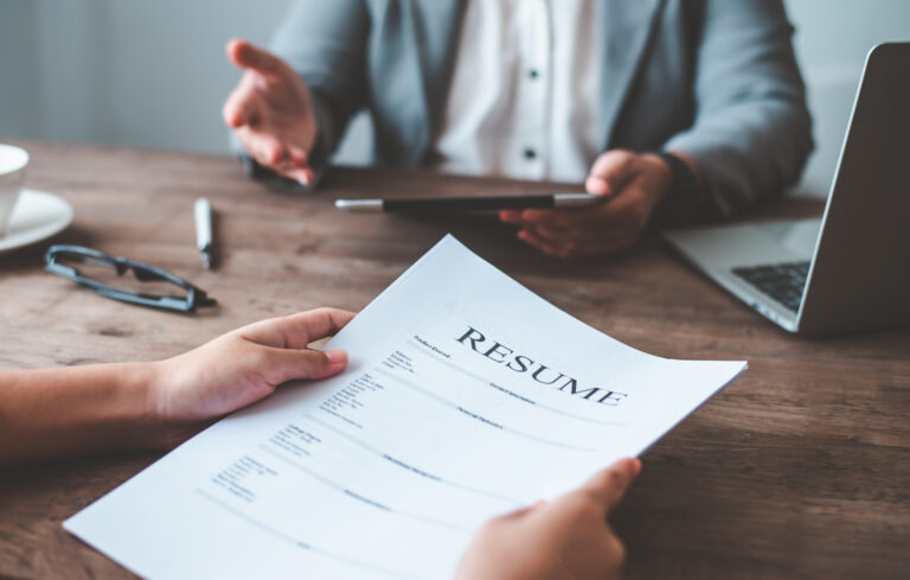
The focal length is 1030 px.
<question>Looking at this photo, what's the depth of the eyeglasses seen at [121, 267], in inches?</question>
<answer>31.3 in</answer>
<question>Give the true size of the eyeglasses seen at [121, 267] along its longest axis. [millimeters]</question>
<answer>135 mm</answer>
